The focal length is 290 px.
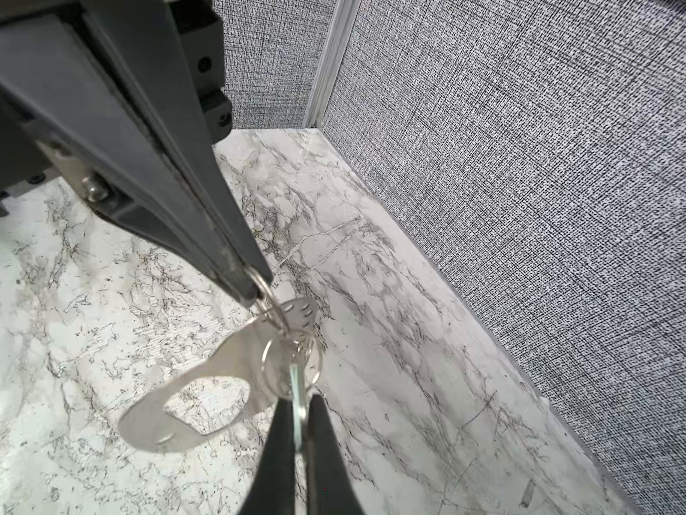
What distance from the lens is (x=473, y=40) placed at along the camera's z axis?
1.748 feet

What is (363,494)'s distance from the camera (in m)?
0.346

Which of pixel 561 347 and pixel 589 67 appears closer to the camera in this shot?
pixel 589 67

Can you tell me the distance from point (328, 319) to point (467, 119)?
1.440 ft

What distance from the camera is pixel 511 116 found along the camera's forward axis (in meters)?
0.522

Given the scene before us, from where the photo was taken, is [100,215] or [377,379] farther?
[377,379]

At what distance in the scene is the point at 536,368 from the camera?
575mm

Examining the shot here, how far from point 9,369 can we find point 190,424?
0.653 ft

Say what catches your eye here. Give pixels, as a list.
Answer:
- keyring (180,401)
- thin wire ring (266,292)

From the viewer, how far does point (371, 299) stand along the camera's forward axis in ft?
1.720

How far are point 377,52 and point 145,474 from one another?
0.818m

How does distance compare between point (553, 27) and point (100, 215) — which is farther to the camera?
point (553, 27)

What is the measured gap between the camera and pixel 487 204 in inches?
23.00

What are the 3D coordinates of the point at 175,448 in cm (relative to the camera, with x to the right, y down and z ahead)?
(-17.5, 18.5, 28.4)

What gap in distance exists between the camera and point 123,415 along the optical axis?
11.04 inches

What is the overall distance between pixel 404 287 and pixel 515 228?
0.214 metres

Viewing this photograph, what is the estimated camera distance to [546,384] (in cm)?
56.6

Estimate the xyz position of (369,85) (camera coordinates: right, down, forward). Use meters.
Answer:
(0.060, -0.401, 0.713)
